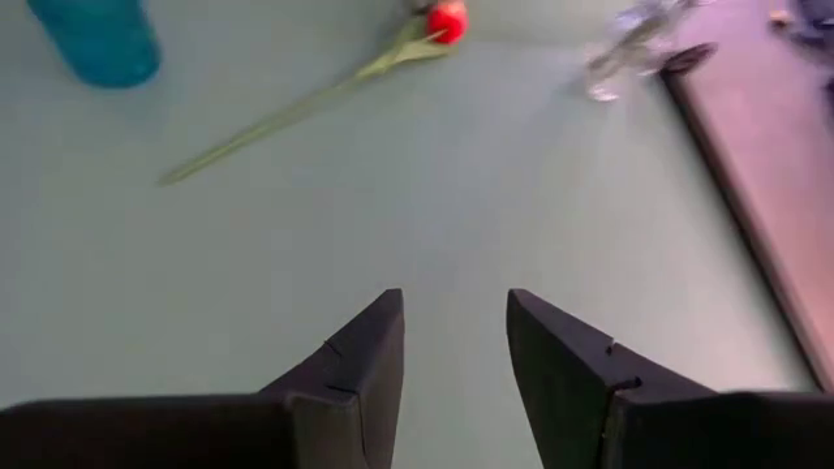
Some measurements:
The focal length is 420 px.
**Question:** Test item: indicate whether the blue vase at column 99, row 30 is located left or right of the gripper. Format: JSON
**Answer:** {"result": "left"}

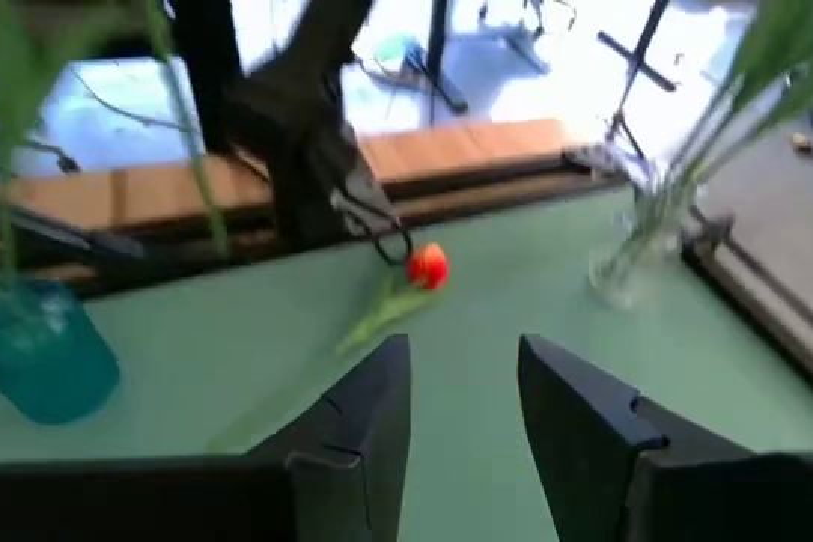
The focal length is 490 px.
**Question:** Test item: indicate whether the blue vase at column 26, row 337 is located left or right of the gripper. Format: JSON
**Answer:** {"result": "left"}

